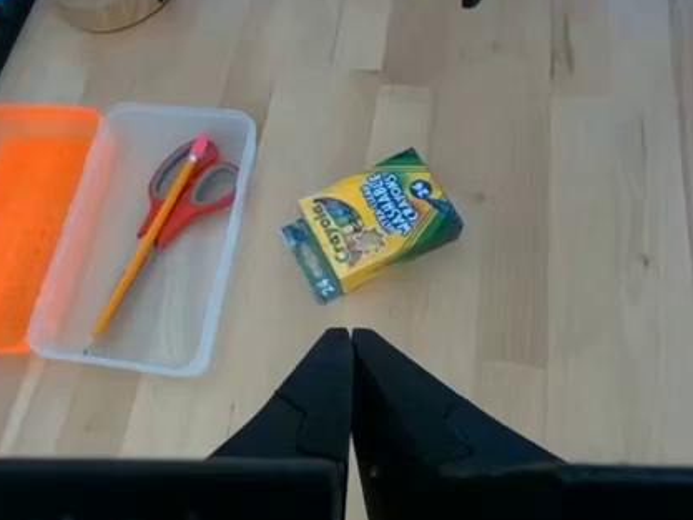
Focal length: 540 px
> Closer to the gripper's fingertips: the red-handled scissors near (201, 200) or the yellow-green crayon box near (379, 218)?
yellow-green crayon box
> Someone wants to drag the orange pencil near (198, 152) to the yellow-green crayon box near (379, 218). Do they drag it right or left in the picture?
right
